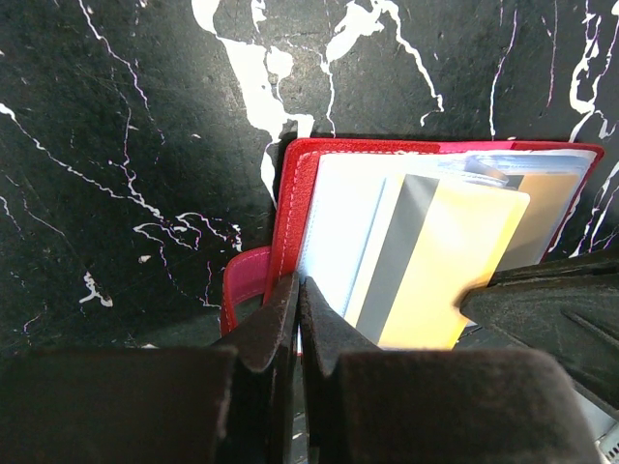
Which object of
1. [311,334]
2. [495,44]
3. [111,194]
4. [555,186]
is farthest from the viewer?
[555,186]

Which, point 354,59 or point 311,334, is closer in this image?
point 311,334

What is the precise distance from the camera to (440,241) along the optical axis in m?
0.146

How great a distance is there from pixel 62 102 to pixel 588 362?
19.1 cm

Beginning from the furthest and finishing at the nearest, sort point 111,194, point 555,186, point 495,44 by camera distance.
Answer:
point 555,186
point 495,44
point 111,194

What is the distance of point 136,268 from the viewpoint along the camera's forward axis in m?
0.124

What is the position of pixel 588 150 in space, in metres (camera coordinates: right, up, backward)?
(0.132, 0.039, -0.173)

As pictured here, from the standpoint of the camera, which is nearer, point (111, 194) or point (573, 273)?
point (111, 194)

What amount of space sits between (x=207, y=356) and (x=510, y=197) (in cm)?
13.6

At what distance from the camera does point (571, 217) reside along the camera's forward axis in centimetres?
21.1

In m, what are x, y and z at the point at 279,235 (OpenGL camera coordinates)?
(-0.008, 0.000, -0.132)

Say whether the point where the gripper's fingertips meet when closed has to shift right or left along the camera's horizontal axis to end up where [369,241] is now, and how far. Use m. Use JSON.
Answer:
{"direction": "right", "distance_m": 0.028}

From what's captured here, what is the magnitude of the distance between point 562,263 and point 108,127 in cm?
16.8

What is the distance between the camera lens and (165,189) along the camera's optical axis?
11.3 centimetres

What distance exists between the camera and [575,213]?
0.687 feet

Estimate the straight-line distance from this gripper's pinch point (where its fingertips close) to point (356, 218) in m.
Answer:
0.034

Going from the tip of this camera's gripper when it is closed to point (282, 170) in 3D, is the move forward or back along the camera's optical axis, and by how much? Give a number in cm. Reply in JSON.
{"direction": "back", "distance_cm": 2.7}

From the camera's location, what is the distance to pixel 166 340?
0.480 feet

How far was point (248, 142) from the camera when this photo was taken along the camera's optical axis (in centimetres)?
11.5

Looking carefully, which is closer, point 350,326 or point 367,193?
point 350,326

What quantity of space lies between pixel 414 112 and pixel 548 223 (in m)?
0.100

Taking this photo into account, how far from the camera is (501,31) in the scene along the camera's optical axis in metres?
0.127

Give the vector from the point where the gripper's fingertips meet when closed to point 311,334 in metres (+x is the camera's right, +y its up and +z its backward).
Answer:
(0.004, -0.004, 0.063)

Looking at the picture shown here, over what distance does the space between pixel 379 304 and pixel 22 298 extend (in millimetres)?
128

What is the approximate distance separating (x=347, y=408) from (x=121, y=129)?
0.312 ft

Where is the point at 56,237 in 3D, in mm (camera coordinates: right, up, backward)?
(-71, -1, -108)

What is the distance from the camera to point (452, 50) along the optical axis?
0.123 m
